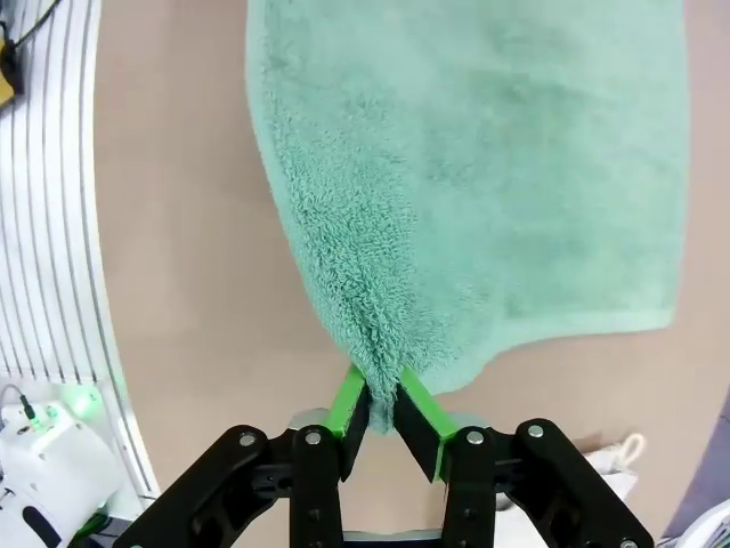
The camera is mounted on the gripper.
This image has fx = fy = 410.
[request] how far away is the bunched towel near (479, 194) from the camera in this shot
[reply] About 25.2 centimeters
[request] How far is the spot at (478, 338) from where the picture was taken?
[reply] About 27.4 centimeters
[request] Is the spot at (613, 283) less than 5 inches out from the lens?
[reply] No
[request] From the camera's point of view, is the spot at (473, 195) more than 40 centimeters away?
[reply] No
